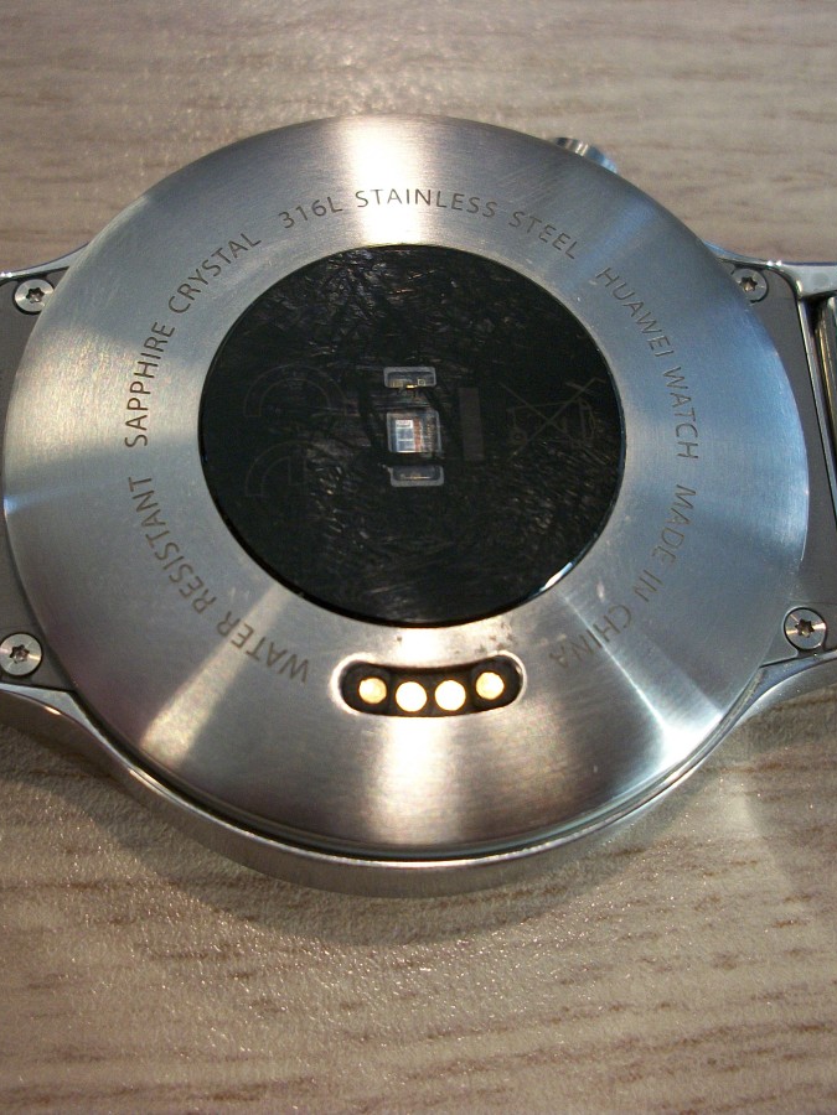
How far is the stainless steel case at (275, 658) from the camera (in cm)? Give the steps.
Opposite edges: (5, 488), (808, 488)
Real size ≈ 4.2 cm
Size in the image = 808 − 5 = 803 px
Focal length ≈ 1500 px
Distance = focal length × real size / size in the image = 1500 × 4.2 / 803 = 7.8 cm
